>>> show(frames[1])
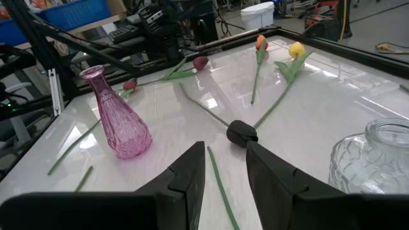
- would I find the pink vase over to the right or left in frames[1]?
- left
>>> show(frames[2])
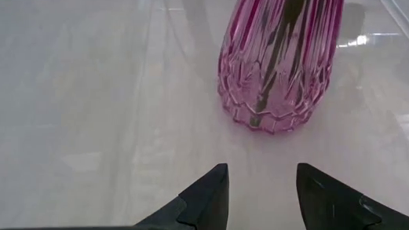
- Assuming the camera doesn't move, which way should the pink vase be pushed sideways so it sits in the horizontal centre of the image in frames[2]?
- left
